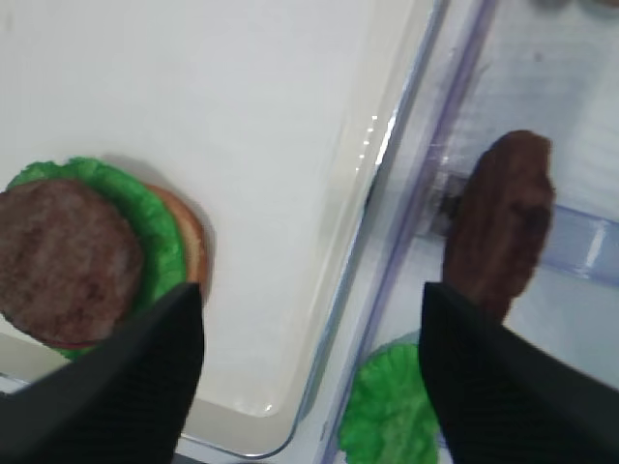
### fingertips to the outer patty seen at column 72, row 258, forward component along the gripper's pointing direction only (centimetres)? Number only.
11.9

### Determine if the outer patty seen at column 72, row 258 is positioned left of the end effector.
yes

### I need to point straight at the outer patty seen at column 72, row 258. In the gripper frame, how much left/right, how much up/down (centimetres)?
12.4 left and 4.3 down

